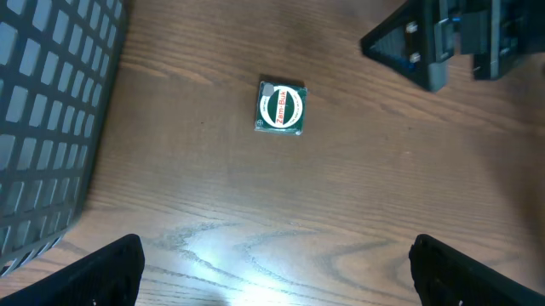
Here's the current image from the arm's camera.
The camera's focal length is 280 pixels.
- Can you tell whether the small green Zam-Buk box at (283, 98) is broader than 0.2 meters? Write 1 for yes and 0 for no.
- 0
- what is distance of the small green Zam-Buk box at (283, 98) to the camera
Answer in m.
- About 0.363 meters.
